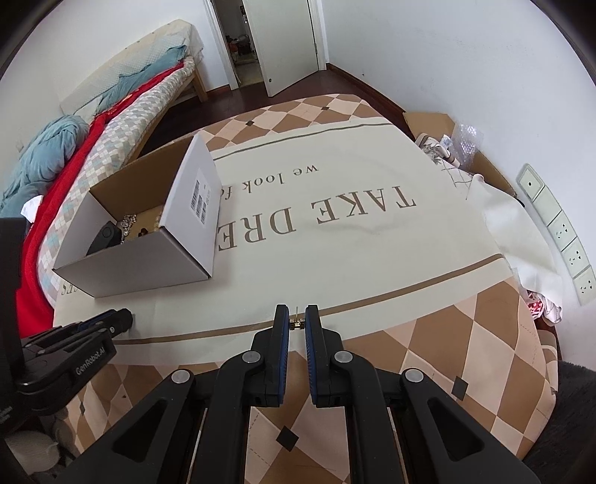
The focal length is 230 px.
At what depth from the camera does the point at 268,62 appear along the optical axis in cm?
120.7

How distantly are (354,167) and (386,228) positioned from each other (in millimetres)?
83

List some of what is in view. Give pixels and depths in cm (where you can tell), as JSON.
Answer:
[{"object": "open door", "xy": [287, 44]}, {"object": "tiny gold-coloured earring", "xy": [297, 323]}, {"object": "barcode label", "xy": [200, 201], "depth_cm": 17.8}]

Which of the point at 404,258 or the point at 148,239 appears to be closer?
the point at 148,239

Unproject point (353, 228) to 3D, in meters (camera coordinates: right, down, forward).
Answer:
(0.048, -0.020, 0.187)

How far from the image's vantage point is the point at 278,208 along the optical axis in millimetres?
211

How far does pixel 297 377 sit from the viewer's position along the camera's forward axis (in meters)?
0.135

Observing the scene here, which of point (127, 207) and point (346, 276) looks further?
point (127, 207)

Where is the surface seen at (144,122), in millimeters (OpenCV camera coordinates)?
(-563, -486, 611)

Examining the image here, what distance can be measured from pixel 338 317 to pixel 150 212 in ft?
0.830

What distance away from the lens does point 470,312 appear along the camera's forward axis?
13.3 centimetres

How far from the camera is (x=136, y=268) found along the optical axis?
15.3cm

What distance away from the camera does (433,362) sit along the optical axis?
12.3 centimetres

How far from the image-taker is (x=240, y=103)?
147.4cm

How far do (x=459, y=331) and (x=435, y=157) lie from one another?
2.065 feet

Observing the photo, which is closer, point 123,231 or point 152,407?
point 152,407

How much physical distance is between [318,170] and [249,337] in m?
0.176

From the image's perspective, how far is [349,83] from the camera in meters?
1.422
